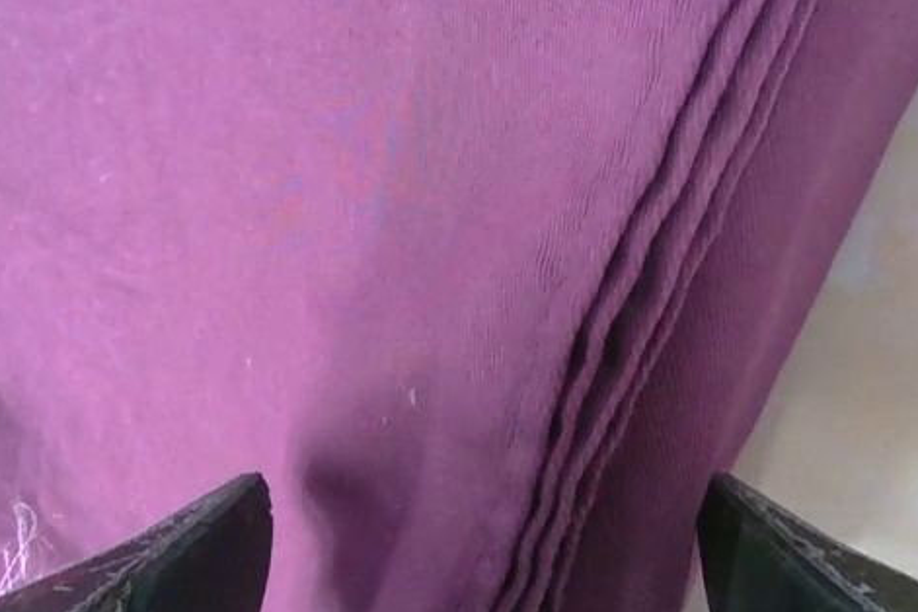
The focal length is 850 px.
the cloth at pixel (336, 199) horizontal side vs hand:
left
TCP advance needed to reach the cloth at pixel (336, 199):
0.053 meters
